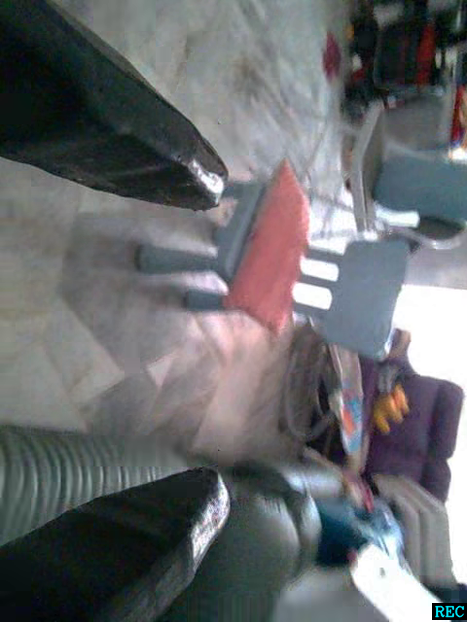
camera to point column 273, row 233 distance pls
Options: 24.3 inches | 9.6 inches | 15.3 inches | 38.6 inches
38.6 inches
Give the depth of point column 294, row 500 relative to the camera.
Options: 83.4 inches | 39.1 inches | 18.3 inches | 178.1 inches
39.1 inches
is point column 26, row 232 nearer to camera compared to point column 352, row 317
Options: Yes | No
Yes
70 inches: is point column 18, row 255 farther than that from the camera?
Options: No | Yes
No
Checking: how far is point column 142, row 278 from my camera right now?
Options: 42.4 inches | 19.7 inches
42.4 inches
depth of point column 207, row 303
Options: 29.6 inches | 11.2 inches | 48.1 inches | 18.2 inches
48.1 inches
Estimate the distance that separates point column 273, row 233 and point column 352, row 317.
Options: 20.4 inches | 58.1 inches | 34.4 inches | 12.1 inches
12.1 inches
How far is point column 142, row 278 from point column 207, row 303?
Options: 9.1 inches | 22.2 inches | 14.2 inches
9.1 inches
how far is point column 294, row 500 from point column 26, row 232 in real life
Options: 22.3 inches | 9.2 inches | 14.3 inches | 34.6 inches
34.6 inches
